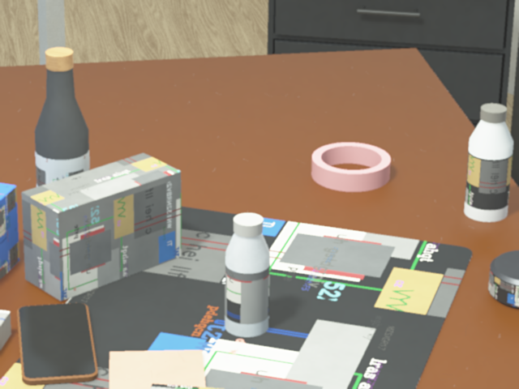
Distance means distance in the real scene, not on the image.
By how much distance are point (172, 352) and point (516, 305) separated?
381 millimetres

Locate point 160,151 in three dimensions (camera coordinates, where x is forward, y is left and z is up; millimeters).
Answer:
(2286, 127, 56)

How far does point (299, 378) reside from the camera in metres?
1.770

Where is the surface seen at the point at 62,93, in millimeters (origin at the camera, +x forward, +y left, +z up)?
(1952, 216, 111)

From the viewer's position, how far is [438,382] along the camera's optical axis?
5.815 feet

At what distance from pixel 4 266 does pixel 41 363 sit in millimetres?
217

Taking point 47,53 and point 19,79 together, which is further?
point 19,79

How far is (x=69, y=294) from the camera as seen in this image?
1.912m

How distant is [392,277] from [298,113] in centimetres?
49.1

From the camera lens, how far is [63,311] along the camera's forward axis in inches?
73.65

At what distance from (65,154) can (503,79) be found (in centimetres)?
205.5

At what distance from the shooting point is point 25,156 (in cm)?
226.2

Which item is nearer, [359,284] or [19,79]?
[359,284]

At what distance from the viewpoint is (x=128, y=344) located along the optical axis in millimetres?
1826

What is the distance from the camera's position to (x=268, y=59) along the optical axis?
102.32 inches

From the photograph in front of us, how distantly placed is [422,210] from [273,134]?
0.943 feet

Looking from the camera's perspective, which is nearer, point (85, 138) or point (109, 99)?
point (85, 138)

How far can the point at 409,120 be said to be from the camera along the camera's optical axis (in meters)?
2.396

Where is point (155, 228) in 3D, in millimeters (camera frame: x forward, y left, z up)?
(1967, 115, -38)

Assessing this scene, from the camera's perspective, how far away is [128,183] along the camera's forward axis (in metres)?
1.931

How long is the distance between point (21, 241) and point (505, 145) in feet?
1.876
